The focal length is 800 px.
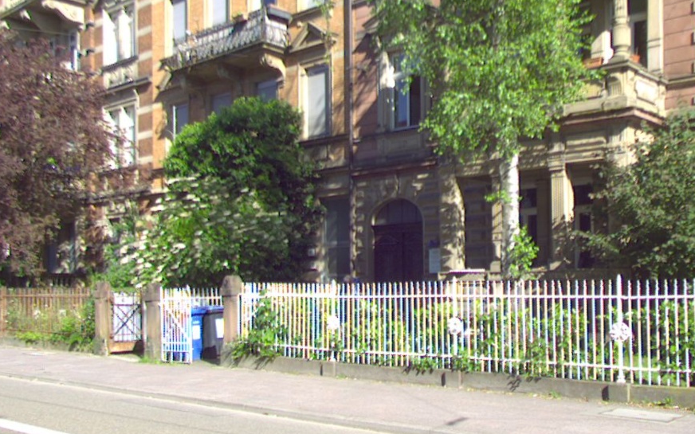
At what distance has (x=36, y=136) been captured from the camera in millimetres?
21277

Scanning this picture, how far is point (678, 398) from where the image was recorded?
8836 millimetres

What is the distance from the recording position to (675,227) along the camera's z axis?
12.5m

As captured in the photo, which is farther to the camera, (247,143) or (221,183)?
(247,143)

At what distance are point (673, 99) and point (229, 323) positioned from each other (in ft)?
32.4

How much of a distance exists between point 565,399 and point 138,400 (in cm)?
562

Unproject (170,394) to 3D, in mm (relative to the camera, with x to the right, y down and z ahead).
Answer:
(-2481, 2426, 11130)

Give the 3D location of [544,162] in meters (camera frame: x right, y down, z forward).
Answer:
(3.73, -0.99, 14.98)

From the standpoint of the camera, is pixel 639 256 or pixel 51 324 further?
pixel 51 324

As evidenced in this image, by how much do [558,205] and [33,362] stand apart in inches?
442

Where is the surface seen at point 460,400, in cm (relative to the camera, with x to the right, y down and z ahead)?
(137, 216, 946)

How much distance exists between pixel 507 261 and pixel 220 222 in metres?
7.24

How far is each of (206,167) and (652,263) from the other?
12.7 meters

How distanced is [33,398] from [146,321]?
281 inches

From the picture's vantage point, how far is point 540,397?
31.4 ft

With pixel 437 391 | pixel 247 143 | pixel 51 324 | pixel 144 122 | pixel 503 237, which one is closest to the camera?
pixel 437 391

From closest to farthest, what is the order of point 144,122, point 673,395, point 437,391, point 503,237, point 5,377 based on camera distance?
point 673,395 → point 437,391 → point 5,377 → point 503,237 → point 144,122

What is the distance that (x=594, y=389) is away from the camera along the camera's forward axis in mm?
9583

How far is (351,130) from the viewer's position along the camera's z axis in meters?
20.9

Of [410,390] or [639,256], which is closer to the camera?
[410,390]

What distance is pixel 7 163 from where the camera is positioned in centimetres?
2070

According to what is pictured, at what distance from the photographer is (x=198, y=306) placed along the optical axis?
1634 cm

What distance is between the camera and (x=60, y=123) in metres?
26.2
